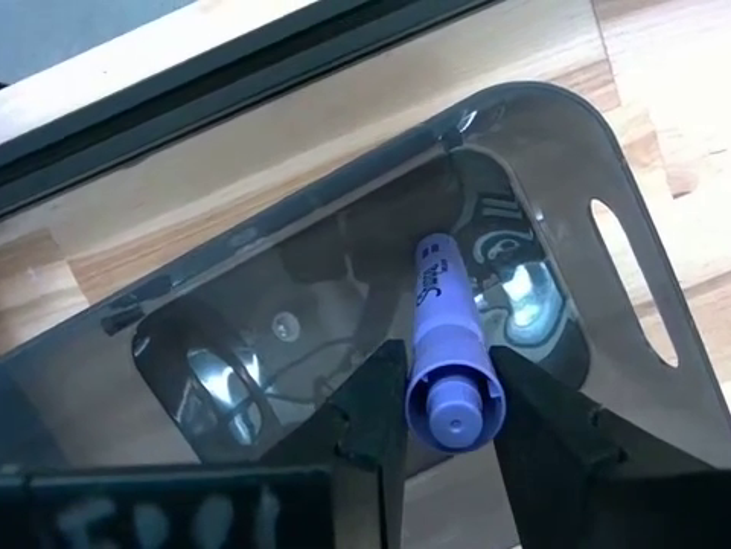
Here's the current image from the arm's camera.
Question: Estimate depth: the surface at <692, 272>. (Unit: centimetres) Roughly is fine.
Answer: 20 cm

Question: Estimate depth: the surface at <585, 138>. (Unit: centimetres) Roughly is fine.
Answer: 18 cm

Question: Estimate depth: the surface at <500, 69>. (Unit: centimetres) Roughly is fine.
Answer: 19 cm

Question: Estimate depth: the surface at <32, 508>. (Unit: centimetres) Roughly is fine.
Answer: 4 cm

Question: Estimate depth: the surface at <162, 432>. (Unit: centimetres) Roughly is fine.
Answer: 22 cm

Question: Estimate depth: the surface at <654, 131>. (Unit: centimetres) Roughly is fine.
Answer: 19 cm

